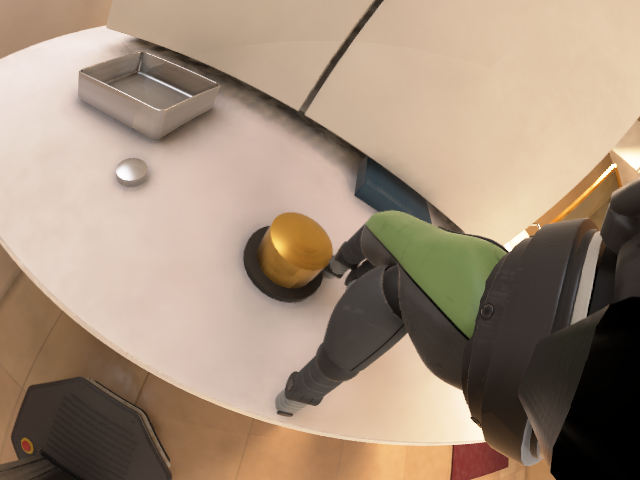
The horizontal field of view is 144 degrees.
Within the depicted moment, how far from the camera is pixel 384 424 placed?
0.176 m

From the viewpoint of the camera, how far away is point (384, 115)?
0.331 meters

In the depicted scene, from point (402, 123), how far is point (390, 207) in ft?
0.420

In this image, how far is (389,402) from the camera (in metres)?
0.193

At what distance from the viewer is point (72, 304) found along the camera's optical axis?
0.352ft

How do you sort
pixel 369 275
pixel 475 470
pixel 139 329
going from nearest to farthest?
1. pixel 369 275
2. pixel 139 329
3. pixel 475 470

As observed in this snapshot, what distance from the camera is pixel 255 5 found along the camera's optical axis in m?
0.240

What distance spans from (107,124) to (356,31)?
37.0 cm

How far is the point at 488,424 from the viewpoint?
0.035m

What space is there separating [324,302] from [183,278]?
4.85 inches

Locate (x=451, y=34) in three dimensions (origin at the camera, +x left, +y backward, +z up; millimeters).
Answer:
(-174, -225, 272)

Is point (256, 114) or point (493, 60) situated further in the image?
point (256, 114)

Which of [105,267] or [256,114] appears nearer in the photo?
[105,267]

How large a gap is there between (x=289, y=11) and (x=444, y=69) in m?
0.226

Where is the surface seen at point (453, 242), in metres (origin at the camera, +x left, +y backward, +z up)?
(-0.041, -0.070, -0.001)

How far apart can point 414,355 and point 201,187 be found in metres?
0.281

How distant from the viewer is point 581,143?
0.249 metres

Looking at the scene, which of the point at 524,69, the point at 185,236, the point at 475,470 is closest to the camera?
the point at 185,236

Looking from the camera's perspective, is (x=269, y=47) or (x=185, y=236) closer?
(x=185, y=236)

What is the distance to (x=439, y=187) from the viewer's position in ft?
1.279

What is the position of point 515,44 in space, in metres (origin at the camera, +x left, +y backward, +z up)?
(-0.271, -0.201, 0.271)

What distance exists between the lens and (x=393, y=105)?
1.042 ft

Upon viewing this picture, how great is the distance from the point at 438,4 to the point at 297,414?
0.464 metres
